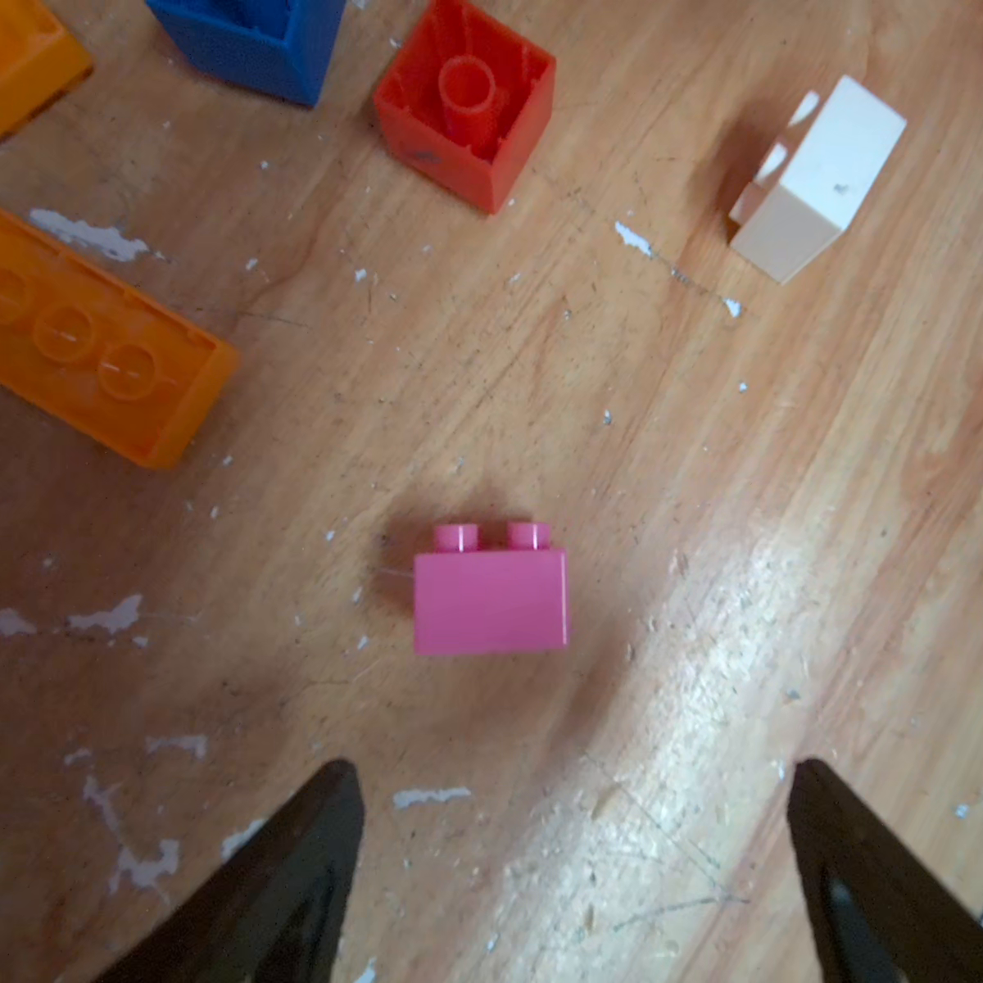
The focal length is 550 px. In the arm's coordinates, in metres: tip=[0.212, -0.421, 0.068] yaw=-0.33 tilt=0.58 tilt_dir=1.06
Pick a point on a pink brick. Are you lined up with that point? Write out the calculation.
Pink brick: pixel (491, 600)
Spot straight below the gripper: (550, 701)
Error right in the picture ≈ -0.015 m
Error up in the picture ≈ 0.029 m
Picture right, in the arm's axes = (cos(yaw), sin(yaw)) = (cos(-0.33), sin(-0.33)) = (0.946, -0.324)
Picture up, in the arm's axes = (-sin(yaw), cos(yaw)) = (0.324, 0.946)
Move = error right * picture right + error up * picture up = -0.015 * (0.946, -0.324) + 0.029 * (0.324, 0.946) = (-0.005, 0.032) m
New position = tip + move = (0.212, -0.421) + (-0.005, 0.032) = (0.207, -0.389) m
Length of the move = sqrt((-0.005)^2 + 0.032^2) = 0.032 m
Lined up (within 0.02 m)? 0.032 >= 0.02, so no
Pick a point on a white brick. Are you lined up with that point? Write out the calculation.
White brick: pixel (815, 178)
Spot straight below the gripper: (550, 701)
Error right in the picture ≈ 0.060 m
Error up in the picture ≈ 0.119 m
Picture right, in the arm's axes = (cos(yaw), sin(yaw)) = (cos(-0.33), sin(-0.33)) = (0.946, -0.324)
Picture up, in the arm's axes = (-sin(yaw), cos(yaw)) = (0.324, 0.946)
Move = error right * picture right + error up * picture up = 0.060 * (0.946, -0.324) + 0.119 * (0.324, 0.946) = (0.095, 0.093) m
New position = tip + move = (0.212, -0.421) + (0.095, 0.093) = (0.307, -0.328) m
Length of the move = sqrt(0.095^2 + 0.093^2) = 0.133 m
Lined up (within 0.02 m)? 0.133 >= 0.02, so no
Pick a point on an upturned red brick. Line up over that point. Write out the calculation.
Upturned red brick: pixel (467, 104)
Spot straight below the gripper: (550, 701)
Error right in the picture ≈ -0.023 m
Error up in the picture ≈ 0.143 m
Picture right, in the arm's axes = (cos(yaw), sin(yaw)) = (cos(-0.33), sin(-0.33)) = (0.946, -0.324)
Picture up, in the arm's axes = (-sin(yaw), cos(yaw)) = (0.324, 0.946)
Move = error right * picture right + error up * picture up = -0.023 * (0.946, -0.324) + 0.143 * (0.324, 0.946) = (0.025, 0.143) m
New position = tip + move = (0.212, -0.421) + (0.025, 0.143) = (0.237, -0.278) m
Length of the move = sqrt(0.025^2 + 0.143^2) = 0.145 m
Lined up to begin with (within 0.02 m)? 0.145 >= 0.02, so no
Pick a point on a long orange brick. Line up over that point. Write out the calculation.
Long orange brick: pixel (61, 333)
Spot straight below the gripper: (550, 701)
Error right in the picture ≈ -0.113 m
Error up in the picture ≈ 0.084 m
Picture right, in the arm's axes = (cos(yaw), sin(yaw)) = (cos(-0.33), sin(-0.33)) = (0.946, -0.324)
Picture up, in the arm's axes = (-sin(yaw), cos(yaw)) = (0.324, 0.946)
Move = error right * picture right + error up * picture up = -0.113 * (0.946, -0.324) + 0.084 * (0.324, 0.946) = (-0.080, 0.116) m
New position = tip + move = (0.212, -0.421) + (-0.080, 0.116) = (0.132, -0.305) m
Length of the move = sqrt((-0.080)^2 + 0.116^2) = 0.141 m
Lined up to begin with (within 0.02 m)? 0.141 >= 0.02, so no
